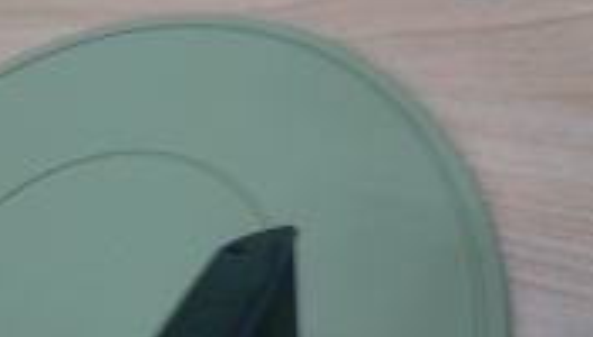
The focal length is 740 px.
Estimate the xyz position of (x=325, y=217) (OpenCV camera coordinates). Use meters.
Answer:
(0.006, 0.010, 0.147)

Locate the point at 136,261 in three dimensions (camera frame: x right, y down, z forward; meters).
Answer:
(-0.032, 0.019, 0.156)

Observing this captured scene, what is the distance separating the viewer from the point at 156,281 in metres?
0.15

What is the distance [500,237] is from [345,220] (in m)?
0.03

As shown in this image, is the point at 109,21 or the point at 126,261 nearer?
the point at 126,261

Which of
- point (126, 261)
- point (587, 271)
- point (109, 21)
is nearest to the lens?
point (587, 271)

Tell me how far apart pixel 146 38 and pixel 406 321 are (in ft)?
0.32

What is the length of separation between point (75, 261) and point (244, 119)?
0.151ft

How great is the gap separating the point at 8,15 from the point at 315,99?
3.70 inches

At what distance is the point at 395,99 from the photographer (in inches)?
6.08

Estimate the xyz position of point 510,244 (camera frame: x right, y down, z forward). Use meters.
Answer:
(0.040, 0.014, 0.133)

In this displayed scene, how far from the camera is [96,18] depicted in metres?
0.20

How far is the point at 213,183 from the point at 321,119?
0.087 ft

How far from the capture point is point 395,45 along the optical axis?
0.17m

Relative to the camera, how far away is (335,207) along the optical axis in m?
0.15

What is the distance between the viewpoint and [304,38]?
0.565 feet

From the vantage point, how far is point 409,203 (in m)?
0.14

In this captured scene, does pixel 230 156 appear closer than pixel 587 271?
No

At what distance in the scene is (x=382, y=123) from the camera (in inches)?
6.07

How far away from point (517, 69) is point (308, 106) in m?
0.05

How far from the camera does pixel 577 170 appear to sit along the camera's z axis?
0.14 meters

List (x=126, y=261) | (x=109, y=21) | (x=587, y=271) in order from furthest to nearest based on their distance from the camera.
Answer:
1. (x=109, y=21)
2. (x=126, y=261)
3. (x=587, y=271)
